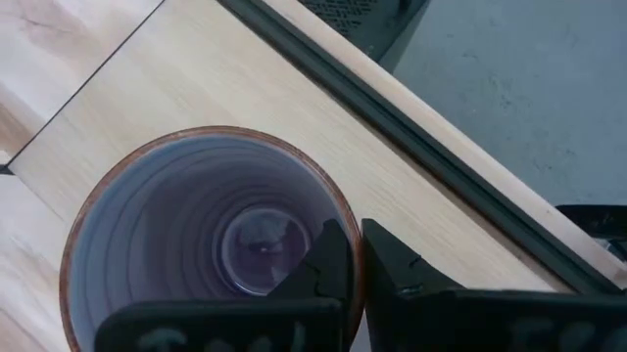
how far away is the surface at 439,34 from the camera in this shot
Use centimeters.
about 114.2 cm
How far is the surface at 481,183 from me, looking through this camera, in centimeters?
about 24.5 cm
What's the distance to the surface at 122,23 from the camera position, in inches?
about 11.4 in
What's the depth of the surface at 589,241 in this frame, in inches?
about 9.8 in
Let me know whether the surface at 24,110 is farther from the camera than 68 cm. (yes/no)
no
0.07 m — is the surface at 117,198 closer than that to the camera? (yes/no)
no
